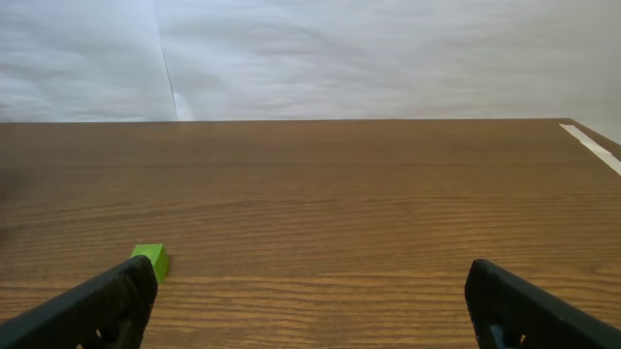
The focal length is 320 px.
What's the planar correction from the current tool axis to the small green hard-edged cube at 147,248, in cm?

15.9 cm to the left; 13.2 cm down

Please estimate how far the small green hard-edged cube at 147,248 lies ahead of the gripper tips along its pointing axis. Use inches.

6.3 in

